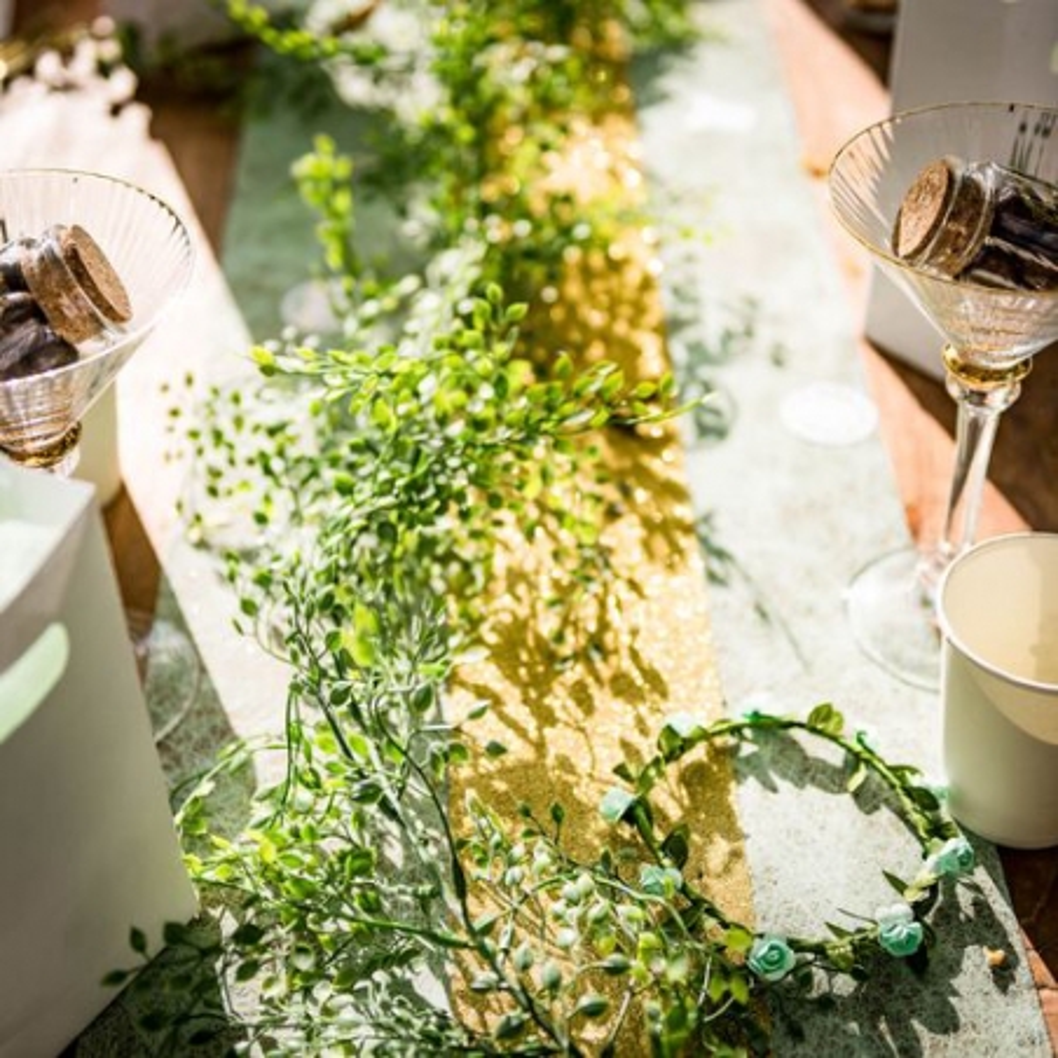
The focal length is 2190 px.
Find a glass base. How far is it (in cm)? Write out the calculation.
Position in the image: (165, 670)
Edge pixels: (148, 614), (176, 726)
Span in the image = sqrt((176 - 148)^2 + (726 - 614)^2) = 115 px
True span: about 5.1 cm
Depth = focal length * true span / span in the image = 2190 * 5.1 / 115 = 97.1 cm
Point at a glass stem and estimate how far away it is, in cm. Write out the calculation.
Position in the image: (970, 455)
Edge pixels: (930, 595), (988, 371)
Span in the image = sqrt((988 - 930)^2 + (595 - 371)^2) = 231 px
True span: about 9.6 cm
Depth = focal length * true span / span in the image = 2190 * 9.6 / 231 = 91.0 cm
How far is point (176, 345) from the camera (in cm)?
115.6
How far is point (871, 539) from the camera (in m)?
1.017
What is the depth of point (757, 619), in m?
0.980
